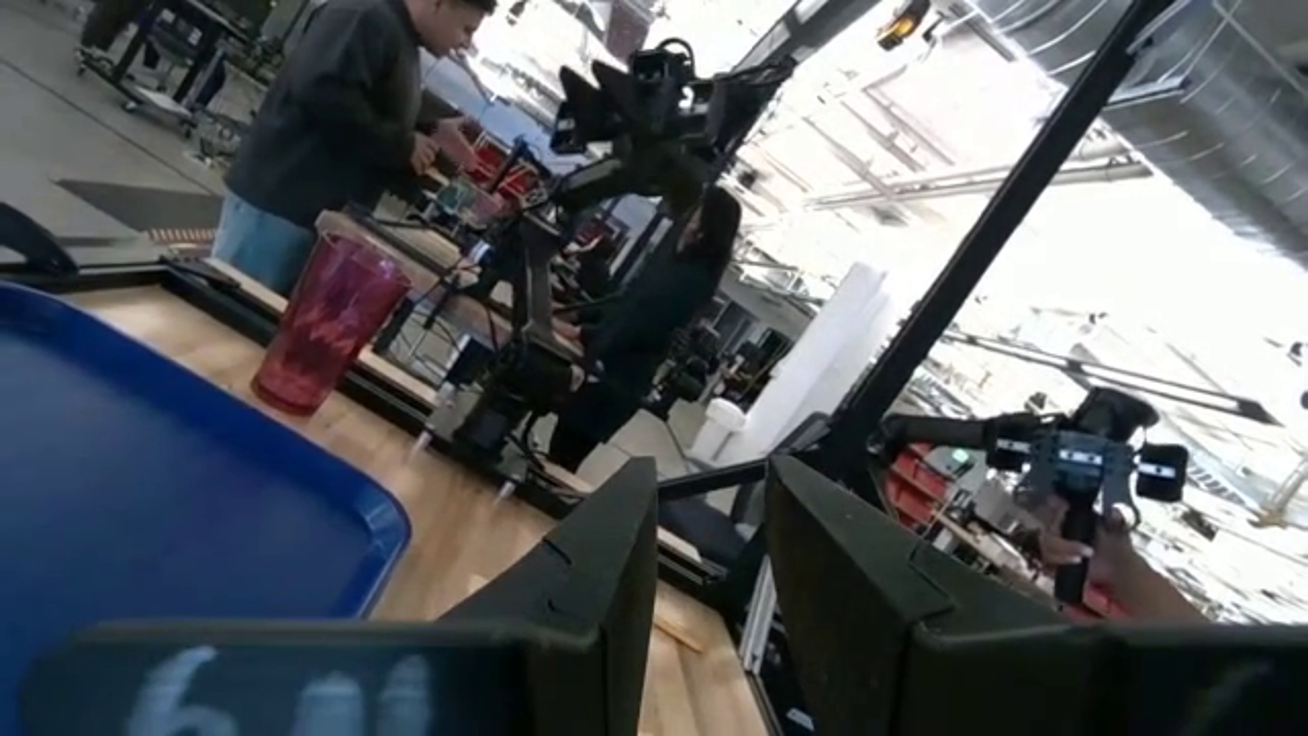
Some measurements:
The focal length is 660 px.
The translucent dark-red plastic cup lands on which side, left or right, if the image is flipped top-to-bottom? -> left
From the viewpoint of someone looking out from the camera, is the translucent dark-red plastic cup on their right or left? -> left
